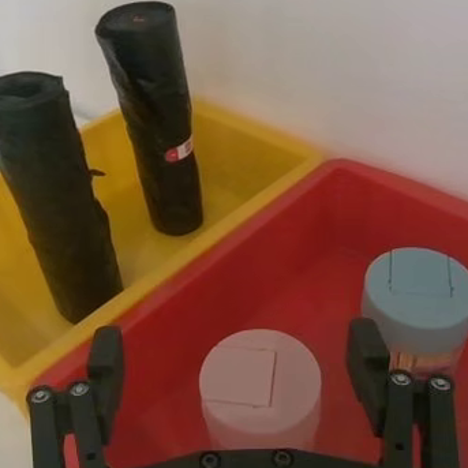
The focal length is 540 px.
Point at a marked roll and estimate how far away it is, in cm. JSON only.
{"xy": [149, 98], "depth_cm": 33.0}
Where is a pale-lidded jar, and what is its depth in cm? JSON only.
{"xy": [258, 389], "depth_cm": 20.9}
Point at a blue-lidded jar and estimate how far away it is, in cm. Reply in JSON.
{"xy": [418, 304], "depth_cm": 23.3}
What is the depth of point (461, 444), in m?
0.26
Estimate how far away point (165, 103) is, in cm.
33.5
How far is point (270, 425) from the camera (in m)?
0.20
